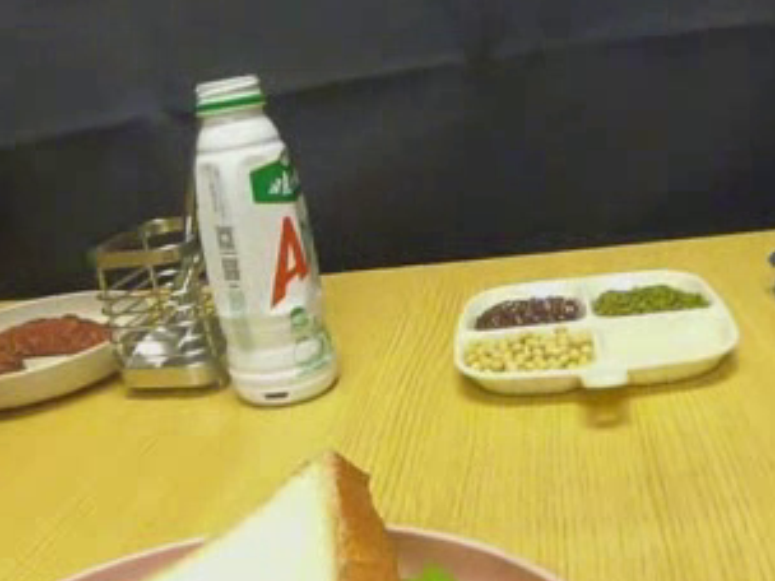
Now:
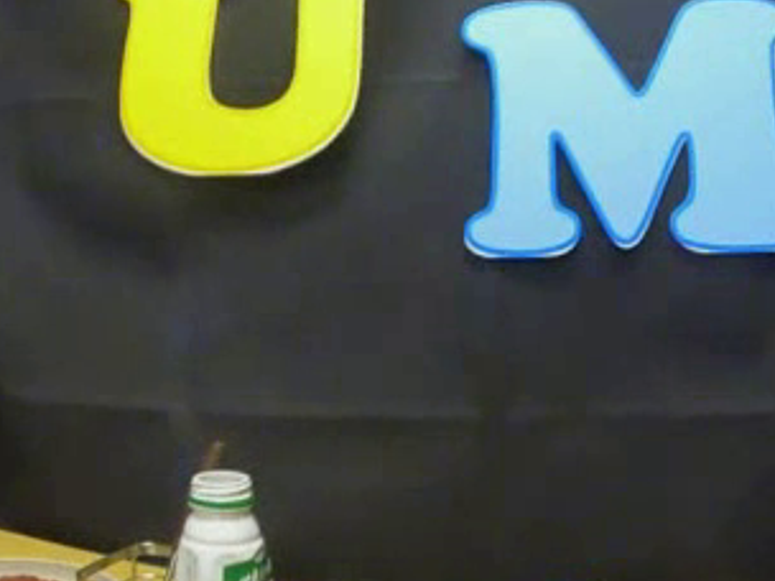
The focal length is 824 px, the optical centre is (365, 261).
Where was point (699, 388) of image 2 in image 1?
[681, 13]
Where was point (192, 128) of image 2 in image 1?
out of view
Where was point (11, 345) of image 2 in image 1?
out of view
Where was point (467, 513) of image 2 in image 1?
[477, 168]
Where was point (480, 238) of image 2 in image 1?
out of view
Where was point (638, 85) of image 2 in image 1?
out of view
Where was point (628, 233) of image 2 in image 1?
out of view
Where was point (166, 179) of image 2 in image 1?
out of view
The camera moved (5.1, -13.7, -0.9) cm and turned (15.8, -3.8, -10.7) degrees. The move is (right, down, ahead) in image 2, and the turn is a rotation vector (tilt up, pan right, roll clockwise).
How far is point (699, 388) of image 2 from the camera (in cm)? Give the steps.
Match in image 1: (681, 13)
Lens distortion: too large to triangulate
Depth ≈ 68.7 cm
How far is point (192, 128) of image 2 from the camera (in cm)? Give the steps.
Match in image 1: out of view, so can't triangulate
Depth ≈ 80.1 cm
